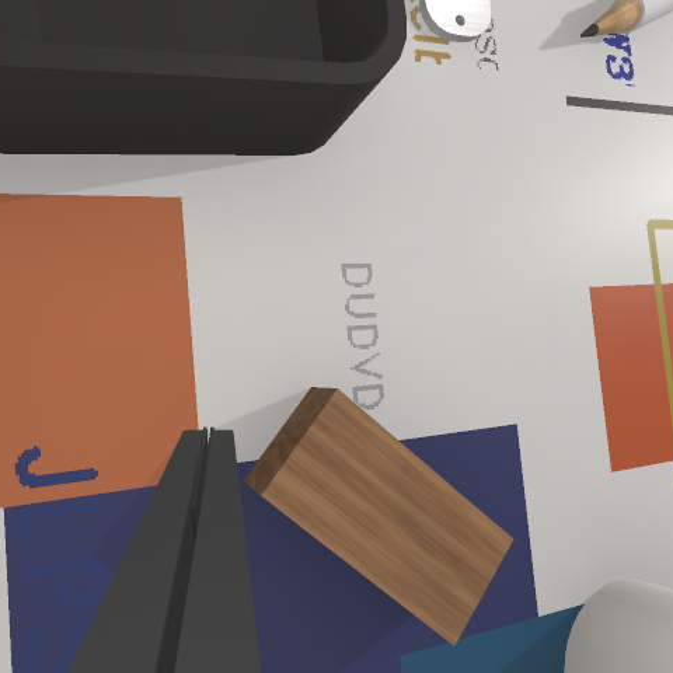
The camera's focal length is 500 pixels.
State whether the block appears left or right of the gripper.
Right
Across and up/down, how far is the marker from where the TCP is pointing in mm? A rough figure will do.
154 millimeters to the right, then 87 millimeters up
Is moving up or moving down in the wrist cam view what aims the gripper at the block?
Down
would 9 millimeters of forward travel leave the gripper short of the block
(Y/N)
Y
The gripper must shift which way to line up with the point at <474, 185>, left or right?
Right
